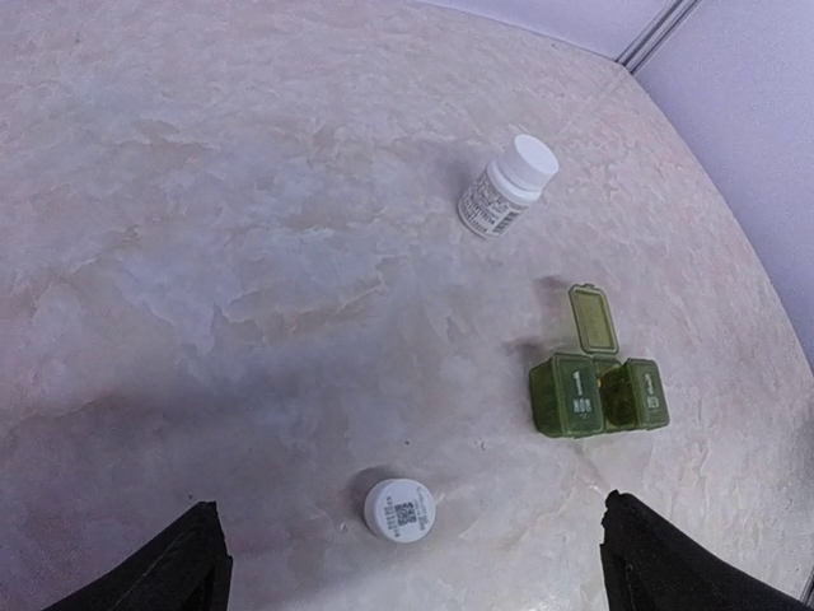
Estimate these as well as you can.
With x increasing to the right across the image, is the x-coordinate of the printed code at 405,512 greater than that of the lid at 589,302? no
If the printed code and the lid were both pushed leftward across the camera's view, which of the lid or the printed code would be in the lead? the printed code
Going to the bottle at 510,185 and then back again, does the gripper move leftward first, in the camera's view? no
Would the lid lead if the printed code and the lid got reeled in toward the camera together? no
